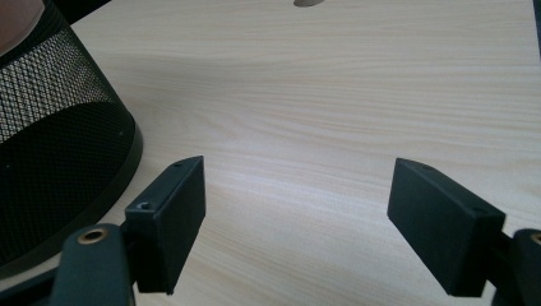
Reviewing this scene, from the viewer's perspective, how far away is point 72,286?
0.156ft

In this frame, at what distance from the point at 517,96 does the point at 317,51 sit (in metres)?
0.182

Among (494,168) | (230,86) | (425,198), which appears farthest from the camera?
(230,86)

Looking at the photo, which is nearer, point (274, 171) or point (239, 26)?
point (274, 171)

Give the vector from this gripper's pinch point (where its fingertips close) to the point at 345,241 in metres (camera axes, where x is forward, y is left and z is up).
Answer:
(0.054, -0.036, -0.047)

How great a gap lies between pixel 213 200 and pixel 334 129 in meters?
0.112

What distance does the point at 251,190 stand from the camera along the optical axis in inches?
8.17

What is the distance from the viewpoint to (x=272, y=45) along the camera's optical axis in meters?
0.343

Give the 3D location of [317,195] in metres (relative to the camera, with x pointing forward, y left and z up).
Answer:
(0.191, -0.032, -0.030)

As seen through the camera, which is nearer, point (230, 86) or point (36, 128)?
point (36, 128)

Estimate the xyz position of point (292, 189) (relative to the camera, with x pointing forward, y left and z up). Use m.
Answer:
(0.200, -0.016, -0.026)

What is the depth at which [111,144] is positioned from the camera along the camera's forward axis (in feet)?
0.753

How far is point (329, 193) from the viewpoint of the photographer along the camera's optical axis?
191 millimetres

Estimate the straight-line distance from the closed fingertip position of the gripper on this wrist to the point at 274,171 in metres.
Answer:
0.102

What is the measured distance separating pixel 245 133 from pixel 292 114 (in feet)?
0.151

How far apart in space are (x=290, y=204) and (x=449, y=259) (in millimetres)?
124

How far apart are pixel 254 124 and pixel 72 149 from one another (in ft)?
0.468

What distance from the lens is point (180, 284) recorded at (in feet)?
0.565

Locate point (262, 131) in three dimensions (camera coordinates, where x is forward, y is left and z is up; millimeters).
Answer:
(246, 7, 18)

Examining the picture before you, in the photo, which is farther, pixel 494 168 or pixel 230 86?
pixel 230 86

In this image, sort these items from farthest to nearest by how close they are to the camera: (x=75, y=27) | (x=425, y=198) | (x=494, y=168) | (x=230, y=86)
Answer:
(x=75, y=27)
(x=230, y=86)
(x=494, y=168)
(x=425, y=198)

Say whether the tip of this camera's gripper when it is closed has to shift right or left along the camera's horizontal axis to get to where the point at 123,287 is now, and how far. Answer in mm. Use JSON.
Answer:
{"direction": "left", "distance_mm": 34}

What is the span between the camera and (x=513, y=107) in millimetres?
200

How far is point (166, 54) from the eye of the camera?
1.310 ft

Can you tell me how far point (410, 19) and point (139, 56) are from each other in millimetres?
368

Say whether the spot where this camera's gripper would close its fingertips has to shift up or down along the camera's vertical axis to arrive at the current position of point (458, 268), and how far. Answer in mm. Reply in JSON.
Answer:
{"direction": "down", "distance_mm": 23}

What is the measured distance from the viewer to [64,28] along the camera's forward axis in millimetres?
205
